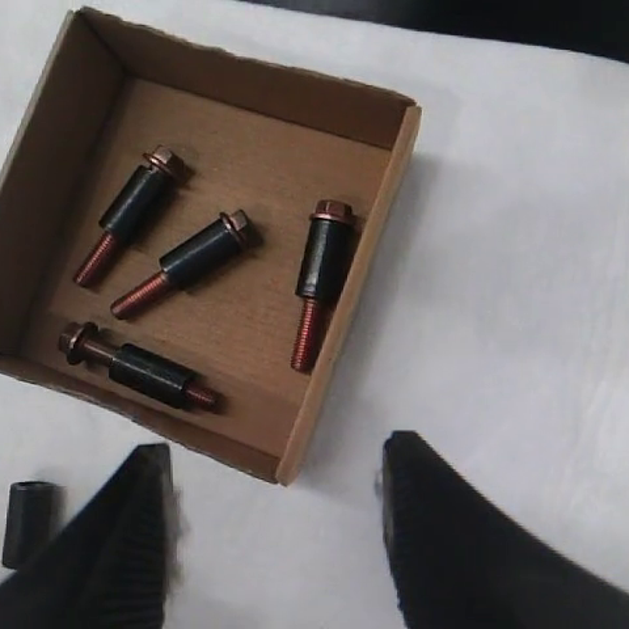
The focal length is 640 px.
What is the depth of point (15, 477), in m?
0.294
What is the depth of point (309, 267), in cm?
27.3
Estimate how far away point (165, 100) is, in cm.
30.7
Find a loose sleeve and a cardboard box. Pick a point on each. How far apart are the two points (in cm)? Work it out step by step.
Loose sleeve: at (32, 523), depth ≈ 27.9 cm
Cardboard box: at (19, 223), depth ≈ 27.2 cm
Difference in the image plane ≈ 12.9 cm
Depth difference = 27.9 − 27.2 = 0.7 cm
Distance = √(difference in the image plane² + depth difference²) = √(12.9² + 0.7²) = 12.9 cm
